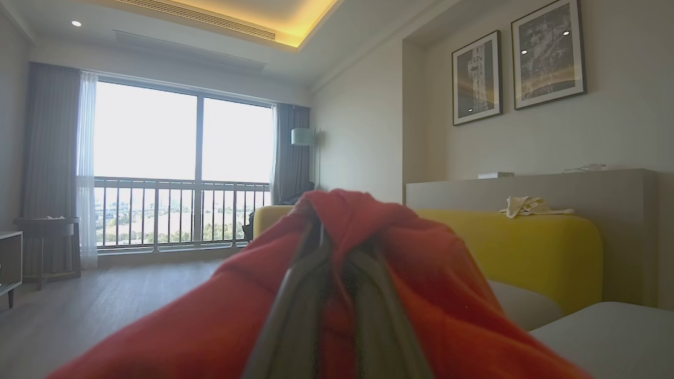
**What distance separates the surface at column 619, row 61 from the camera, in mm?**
1403 millimeters

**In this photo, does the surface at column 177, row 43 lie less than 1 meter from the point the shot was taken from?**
no

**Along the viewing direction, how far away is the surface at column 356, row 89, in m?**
3.121 meters

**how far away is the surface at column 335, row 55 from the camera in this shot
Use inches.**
126.2 inches

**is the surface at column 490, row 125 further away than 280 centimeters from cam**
no

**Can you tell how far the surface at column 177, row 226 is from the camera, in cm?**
341.9 centimeters

